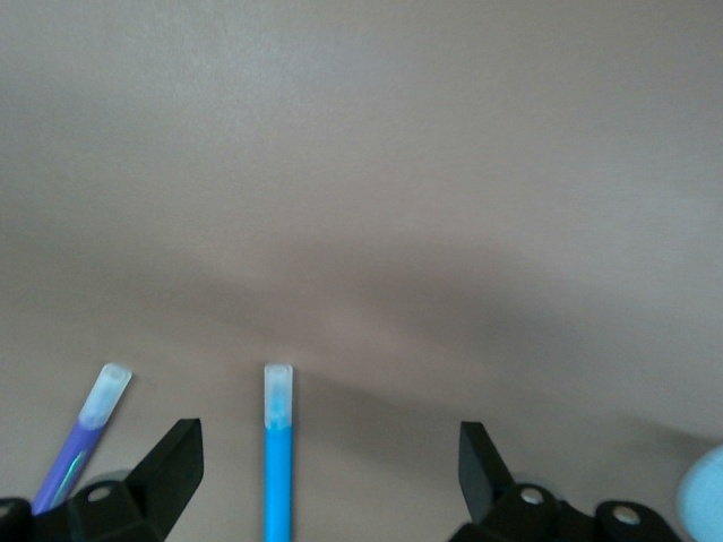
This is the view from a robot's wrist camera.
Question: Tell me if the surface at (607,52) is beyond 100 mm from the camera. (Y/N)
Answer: Y

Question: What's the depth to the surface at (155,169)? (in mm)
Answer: 222 mm

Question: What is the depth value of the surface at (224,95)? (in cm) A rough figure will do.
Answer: 21 cm

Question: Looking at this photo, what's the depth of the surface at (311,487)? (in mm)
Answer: 262 mm

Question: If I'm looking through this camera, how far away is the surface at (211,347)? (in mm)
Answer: 243 mm

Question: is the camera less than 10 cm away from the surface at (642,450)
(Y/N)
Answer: N

